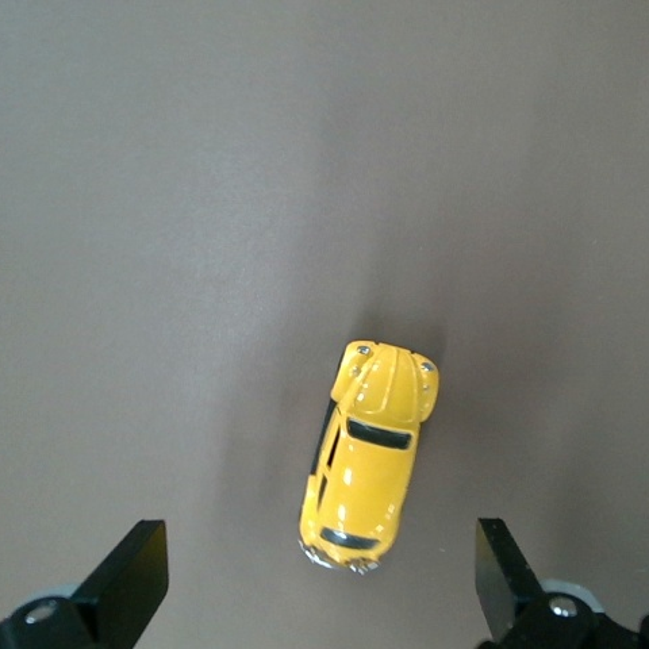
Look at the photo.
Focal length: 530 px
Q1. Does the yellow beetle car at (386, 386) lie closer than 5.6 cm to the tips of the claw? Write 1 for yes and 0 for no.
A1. 0

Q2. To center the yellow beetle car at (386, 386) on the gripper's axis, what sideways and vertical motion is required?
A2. right 2.3 cm; up 3.3 cm

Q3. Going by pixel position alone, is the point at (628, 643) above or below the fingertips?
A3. below

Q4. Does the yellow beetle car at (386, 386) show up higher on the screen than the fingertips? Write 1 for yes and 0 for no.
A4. 1

